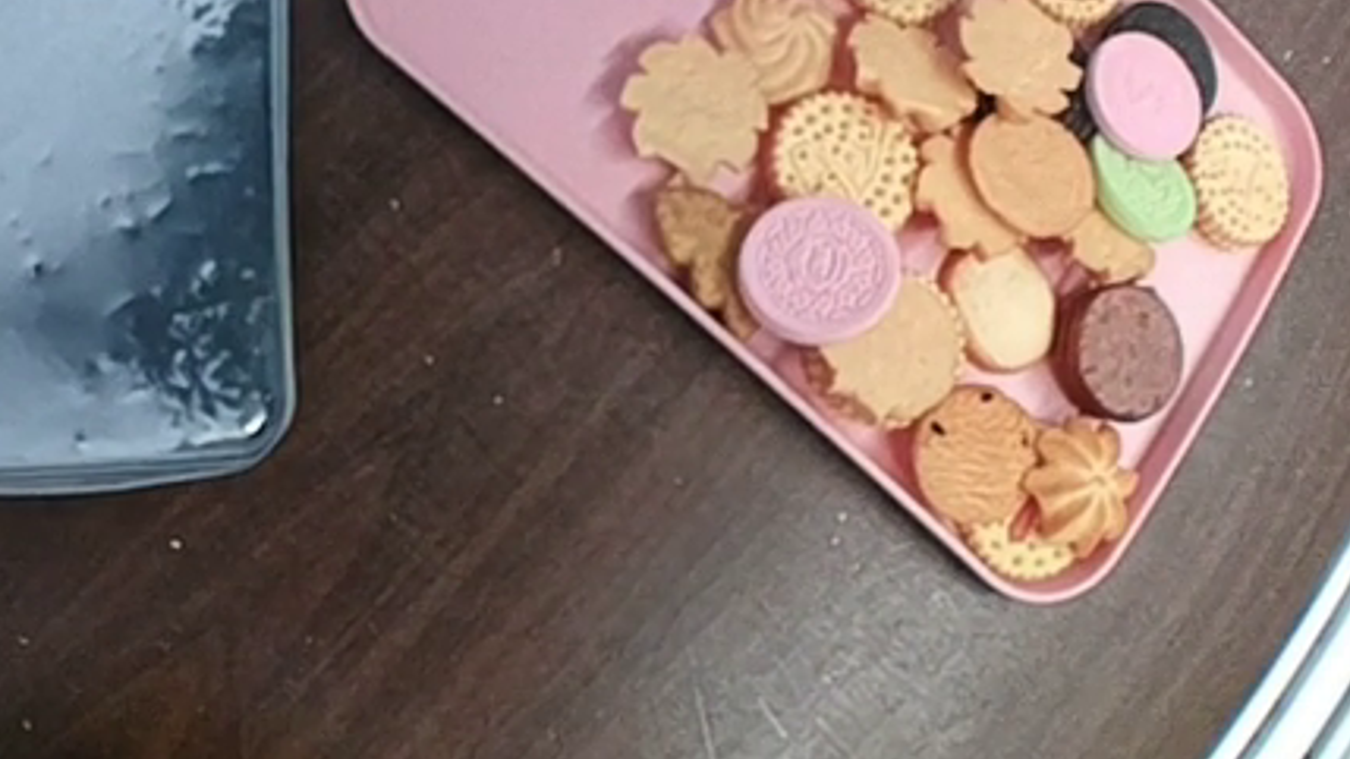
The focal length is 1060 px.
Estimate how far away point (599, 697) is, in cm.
29.1
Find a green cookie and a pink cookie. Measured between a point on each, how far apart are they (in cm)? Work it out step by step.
Green cookie: at (1147, 193), depth ≈ 30.3 cm
Pink cookie: at (816, 262), depth ≈ 28.3 cm
Gap in the image plane ≈ 12.3 cm
Depth gap = 30.3 - 28.3 = 2.0 cm
Distance = √(gap in the image plane² + depth gap²) = √(12.3² + 2.0²) = 12.5 cm
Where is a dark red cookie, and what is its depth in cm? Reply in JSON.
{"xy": [1118, 335], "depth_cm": 29.6}
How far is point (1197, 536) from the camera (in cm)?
30.8
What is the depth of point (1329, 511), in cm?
31.3
